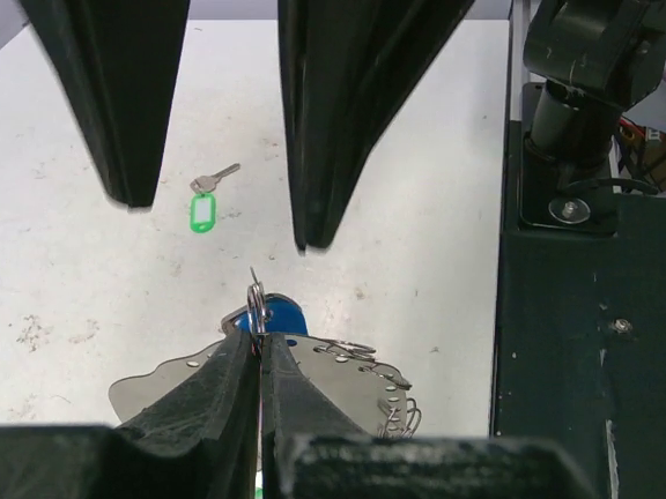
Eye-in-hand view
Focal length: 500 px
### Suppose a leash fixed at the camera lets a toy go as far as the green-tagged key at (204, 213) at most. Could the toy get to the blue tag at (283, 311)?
Yes.

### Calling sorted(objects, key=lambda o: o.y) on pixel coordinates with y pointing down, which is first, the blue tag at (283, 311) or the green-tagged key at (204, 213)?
The green-tagged key.

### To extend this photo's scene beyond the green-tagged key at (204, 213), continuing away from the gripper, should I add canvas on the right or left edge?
Left.

